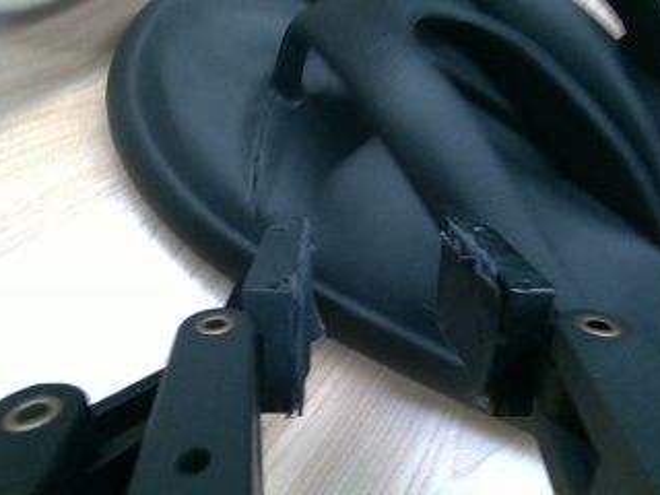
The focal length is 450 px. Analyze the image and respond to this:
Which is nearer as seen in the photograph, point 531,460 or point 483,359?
point 483,359

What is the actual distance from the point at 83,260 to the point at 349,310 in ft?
0.27

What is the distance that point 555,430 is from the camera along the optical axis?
0.07 metres

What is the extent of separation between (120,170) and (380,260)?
0.09m

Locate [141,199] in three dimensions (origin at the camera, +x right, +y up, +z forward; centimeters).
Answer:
(-6.3, 1.6, 15.0)

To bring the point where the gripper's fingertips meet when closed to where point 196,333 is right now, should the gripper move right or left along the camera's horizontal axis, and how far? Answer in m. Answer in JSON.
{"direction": "left", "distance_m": 0.031}

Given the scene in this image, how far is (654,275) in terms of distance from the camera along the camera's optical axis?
0.18 metres

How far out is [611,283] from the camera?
17.2 centimetres

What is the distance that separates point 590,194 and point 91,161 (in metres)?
0.19

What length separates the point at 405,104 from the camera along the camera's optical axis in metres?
0.11

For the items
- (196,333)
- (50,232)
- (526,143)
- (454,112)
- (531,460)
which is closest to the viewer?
(196,333)

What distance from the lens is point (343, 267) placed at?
0.14 m

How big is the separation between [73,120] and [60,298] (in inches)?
2.46

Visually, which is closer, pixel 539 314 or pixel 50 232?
pixel 539 314

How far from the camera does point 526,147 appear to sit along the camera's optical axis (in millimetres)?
185

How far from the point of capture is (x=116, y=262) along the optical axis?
14.1 cm

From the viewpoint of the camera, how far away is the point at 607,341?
0.219 feet

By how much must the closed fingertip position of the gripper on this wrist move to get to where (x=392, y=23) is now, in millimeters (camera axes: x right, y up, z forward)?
(6, 59, 2)

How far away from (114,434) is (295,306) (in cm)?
3.3

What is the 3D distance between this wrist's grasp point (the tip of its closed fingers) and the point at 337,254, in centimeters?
3.2

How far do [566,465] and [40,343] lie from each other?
0.433 feet

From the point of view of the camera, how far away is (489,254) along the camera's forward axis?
0.08 m

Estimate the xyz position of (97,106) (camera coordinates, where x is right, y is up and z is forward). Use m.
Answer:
(-0.082, 0.050, 0.157)

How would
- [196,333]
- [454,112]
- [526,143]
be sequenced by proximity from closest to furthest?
[196,333]
[454,112]
[526,143]

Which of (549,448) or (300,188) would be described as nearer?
(549,448)

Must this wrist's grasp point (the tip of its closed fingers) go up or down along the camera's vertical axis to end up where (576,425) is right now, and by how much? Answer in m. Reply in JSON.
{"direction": "down", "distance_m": 0.026}

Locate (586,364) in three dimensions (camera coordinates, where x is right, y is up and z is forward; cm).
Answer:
(3.6, -1.6, 6.2)
